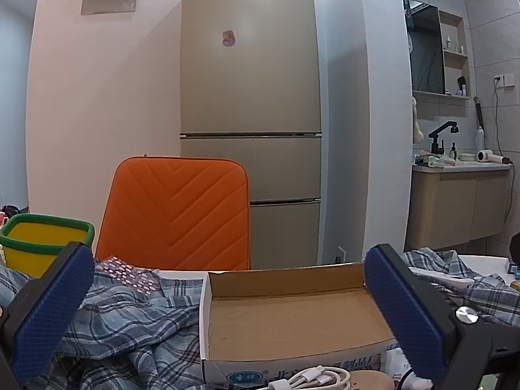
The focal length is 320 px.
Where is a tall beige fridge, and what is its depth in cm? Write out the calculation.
Position in the image: (249, 41)
Endpoints: (180, 102), (319, 102)
Span in pixels = 319 − 180 = 139 px
Actual span ≈ 51.4 cm
Depth = focal length × actual span ÷ span in pixels = 320 × 51.4 ÷ 139 = 118.3 cm
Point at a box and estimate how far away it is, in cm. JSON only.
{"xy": [267, 325], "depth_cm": 34.3}
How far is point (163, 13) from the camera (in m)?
1.603
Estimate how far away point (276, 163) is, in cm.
116.2
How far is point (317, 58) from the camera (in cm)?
116.5
